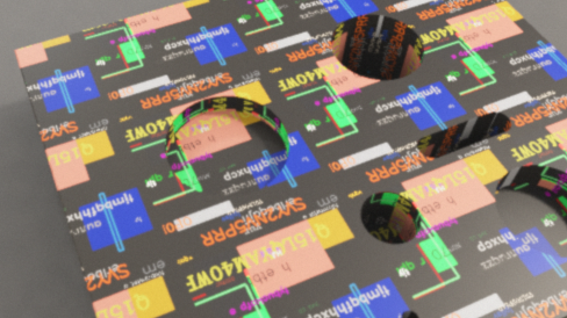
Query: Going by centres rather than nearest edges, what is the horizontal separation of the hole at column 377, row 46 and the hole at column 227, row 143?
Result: approximately 8.2 centimeters
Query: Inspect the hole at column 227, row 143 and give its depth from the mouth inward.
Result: approximately 1.0 centimeters
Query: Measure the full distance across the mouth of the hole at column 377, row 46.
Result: approximately 3.9 centimeters
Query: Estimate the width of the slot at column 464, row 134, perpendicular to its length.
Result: approximately 1.0 centimeters
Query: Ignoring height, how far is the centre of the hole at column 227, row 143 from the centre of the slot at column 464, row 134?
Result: approximately 9.1 centimeters
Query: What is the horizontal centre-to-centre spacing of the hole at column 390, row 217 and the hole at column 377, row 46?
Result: approximately 8.3 centimeters
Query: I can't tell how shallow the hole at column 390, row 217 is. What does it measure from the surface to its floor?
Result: approximately 2.3 centimeters
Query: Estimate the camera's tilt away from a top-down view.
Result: approximately 35°
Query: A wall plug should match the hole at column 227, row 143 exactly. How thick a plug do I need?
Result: approximately 4.7 centimeters
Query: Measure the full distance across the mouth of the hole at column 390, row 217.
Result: approximately 2.1 centimeters
